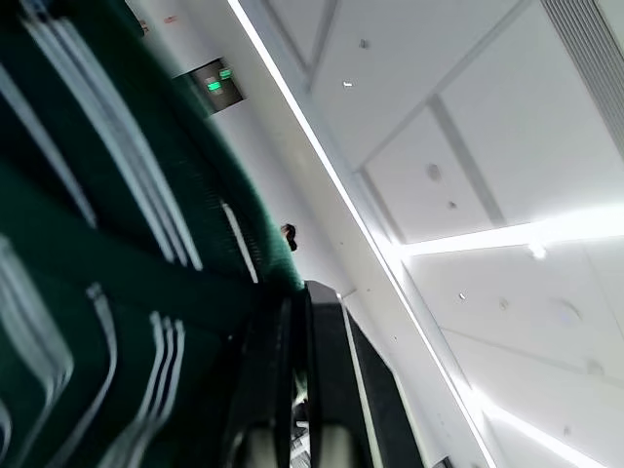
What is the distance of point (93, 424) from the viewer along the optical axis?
10.5 cm

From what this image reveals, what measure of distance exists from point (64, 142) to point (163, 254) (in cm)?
4.6

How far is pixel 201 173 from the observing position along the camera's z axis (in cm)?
9.0

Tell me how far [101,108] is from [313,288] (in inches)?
3.34

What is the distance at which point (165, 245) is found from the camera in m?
0.10

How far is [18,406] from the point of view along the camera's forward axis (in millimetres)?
101

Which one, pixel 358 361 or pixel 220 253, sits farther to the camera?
pixel 220 253

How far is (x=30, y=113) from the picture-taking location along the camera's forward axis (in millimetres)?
92

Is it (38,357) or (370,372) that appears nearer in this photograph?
(370,372)

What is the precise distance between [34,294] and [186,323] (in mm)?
54

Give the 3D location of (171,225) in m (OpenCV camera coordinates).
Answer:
(-0.044, -0.010, 0.095)

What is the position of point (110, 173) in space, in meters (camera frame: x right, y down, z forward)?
(-0.062, -0.027, 0.094)

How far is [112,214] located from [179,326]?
1.69 inches

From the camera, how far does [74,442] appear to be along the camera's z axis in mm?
102

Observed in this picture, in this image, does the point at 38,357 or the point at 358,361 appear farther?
the point at 38,357

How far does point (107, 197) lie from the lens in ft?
0.31

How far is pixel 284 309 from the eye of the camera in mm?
78

